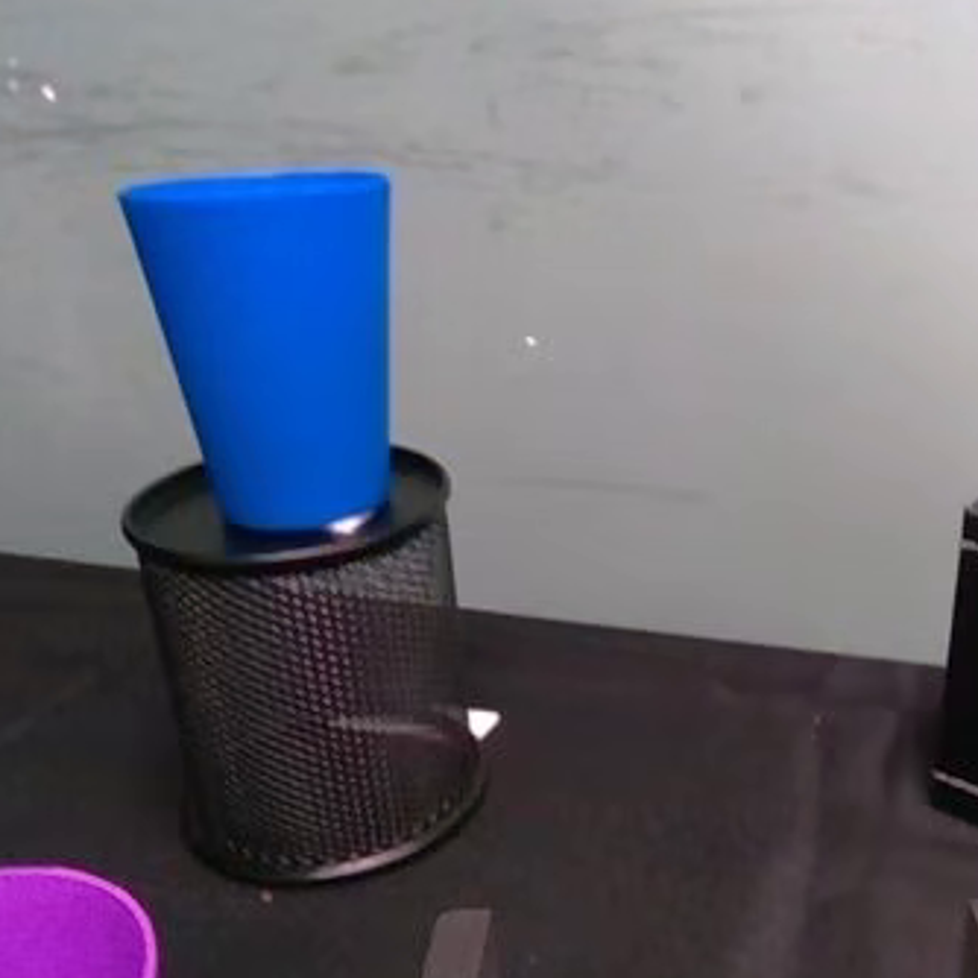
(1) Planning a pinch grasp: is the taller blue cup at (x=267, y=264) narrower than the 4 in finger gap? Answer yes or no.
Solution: Yes.
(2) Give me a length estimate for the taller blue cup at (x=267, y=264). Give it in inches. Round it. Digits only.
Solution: 4
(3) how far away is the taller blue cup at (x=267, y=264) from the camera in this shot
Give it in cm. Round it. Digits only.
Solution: 26
